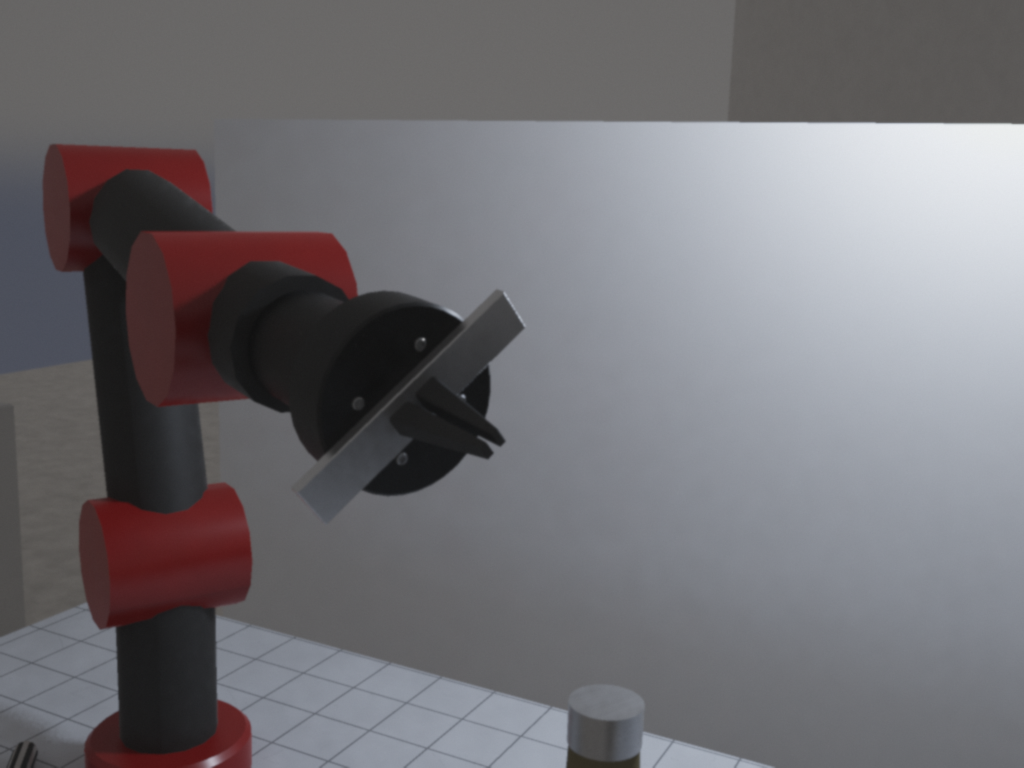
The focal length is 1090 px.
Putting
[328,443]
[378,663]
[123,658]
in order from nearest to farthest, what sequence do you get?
1. [328,443]
2. [123,658]
3. [378,663]

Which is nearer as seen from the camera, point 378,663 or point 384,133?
point 378,663

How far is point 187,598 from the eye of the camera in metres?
0.733

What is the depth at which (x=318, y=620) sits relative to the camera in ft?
4.040

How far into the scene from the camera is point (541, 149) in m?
1.018

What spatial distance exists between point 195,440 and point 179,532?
66 millimetres

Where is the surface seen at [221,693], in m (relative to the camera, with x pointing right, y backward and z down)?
(-0.243, -0.915, 0.259)

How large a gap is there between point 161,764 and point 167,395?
0.337 m

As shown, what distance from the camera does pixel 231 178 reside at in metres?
1.193

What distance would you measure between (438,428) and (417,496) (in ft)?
2.458

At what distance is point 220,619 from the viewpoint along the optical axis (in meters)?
1.064

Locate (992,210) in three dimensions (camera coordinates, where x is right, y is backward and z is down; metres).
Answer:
(0.374, -0.850, -0.135)

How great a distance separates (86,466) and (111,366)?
3423mm

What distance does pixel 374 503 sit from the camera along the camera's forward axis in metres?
1.170

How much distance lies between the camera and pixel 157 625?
2.405 feet

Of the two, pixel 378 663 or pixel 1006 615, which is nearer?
pixel 1006 615

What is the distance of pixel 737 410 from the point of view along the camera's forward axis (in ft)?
3.180

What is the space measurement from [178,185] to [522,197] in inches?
14.73

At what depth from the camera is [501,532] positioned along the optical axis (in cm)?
110.2

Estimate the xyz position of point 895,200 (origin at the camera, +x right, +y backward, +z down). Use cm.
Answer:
(31.0, -88.2, -14.8)

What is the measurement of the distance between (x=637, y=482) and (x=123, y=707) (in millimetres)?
489

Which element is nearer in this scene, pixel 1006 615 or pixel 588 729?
pixel 588 729

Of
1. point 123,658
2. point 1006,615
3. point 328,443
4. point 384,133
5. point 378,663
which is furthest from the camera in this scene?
point 384,133
